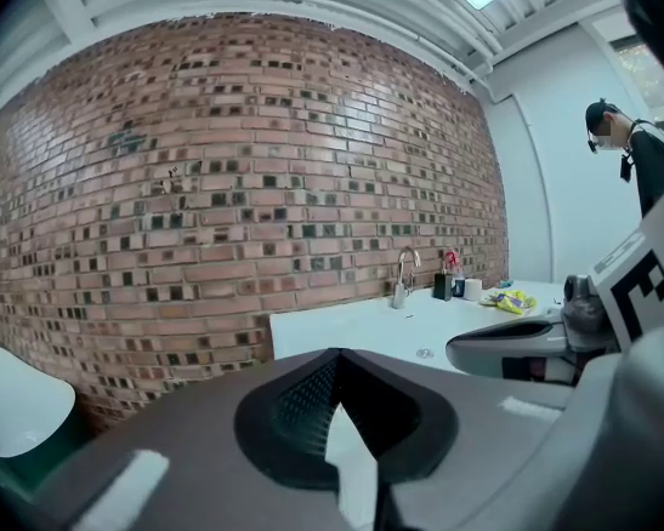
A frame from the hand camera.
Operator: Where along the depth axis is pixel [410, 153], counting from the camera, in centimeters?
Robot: 78.3 centimeters, roughly.
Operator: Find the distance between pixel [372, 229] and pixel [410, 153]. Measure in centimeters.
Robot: I'd say 48.2 centimeters.
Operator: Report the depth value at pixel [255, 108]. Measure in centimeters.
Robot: Somewhere near 53.7 centimeters.
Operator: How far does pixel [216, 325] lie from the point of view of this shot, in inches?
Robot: Depth: 21.8 inches.
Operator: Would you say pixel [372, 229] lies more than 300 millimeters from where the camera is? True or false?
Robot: True
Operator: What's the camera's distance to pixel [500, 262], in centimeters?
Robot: It's 115.4 centimeters away.
